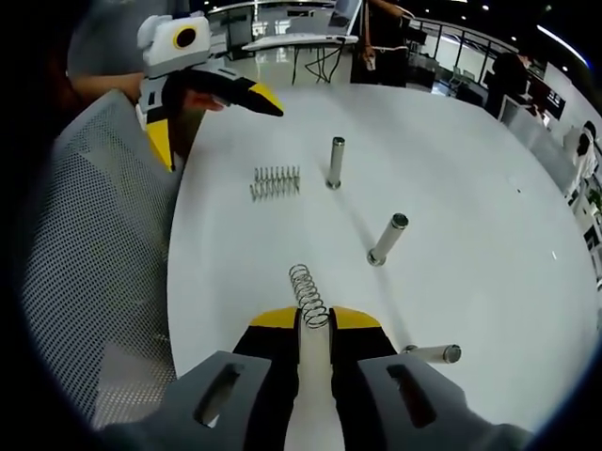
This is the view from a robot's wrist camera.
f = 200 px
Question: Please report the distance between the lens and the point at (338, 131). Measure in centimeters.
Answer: Around 29.3 cm.

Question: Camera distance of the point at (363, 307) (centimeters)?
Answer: It's 14.2 cm away.

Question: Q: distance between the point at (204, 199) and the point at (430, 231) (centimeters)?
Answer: 25.2 cm

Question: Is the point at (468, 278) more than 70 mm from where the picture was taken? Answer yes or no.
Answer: yes

